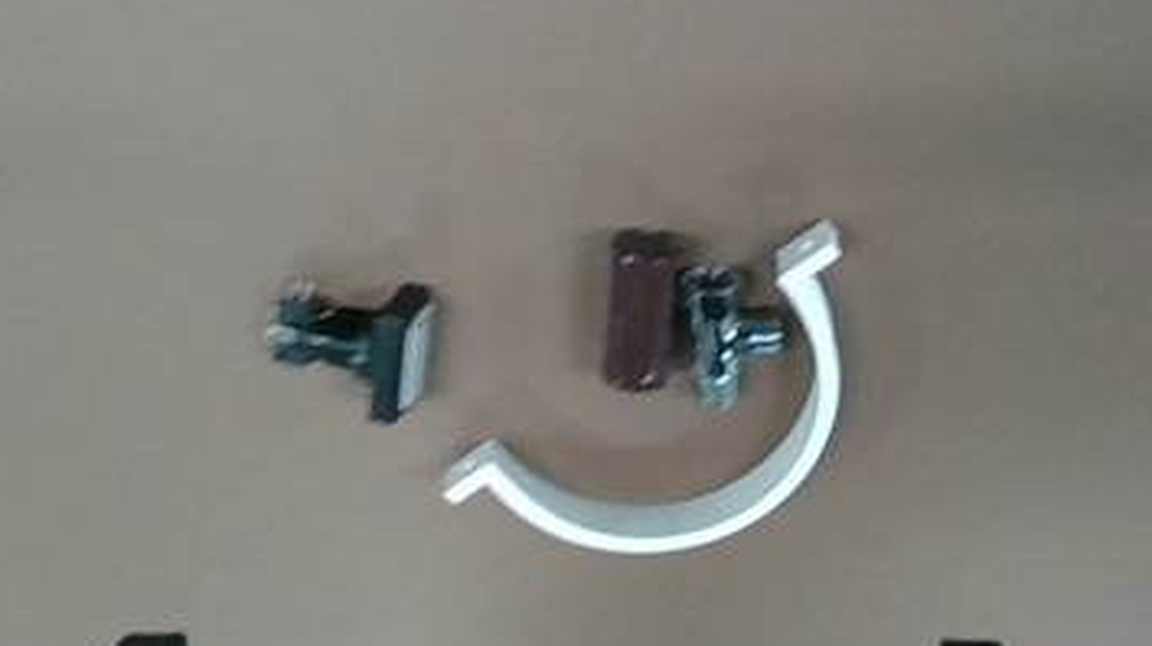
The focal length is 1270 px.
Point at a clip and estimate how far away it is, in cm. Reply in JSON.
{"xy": [367, 340], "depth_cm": 51.4}
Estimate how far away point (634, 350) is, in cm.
50.9
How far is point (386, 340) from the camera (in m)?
0.506
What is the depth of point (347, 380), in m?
0.542
